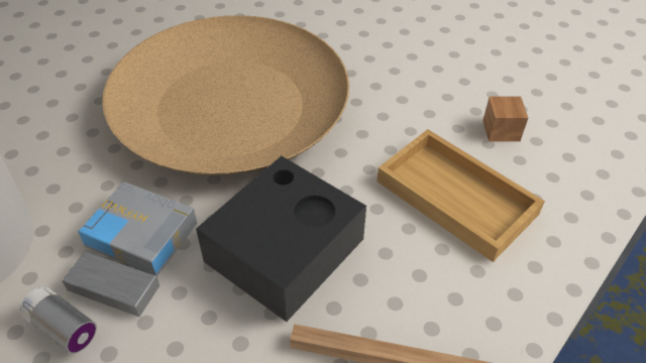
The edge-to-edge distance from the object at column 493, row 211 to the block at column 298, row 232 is 2.2 in.
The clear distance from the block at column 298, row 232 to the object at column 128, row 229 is 1.0 in.
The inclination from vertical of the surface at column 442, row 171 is 90°.
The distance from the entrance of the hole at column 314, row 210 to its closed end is 0.2 in.
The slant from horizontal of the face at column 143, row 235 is 0°.
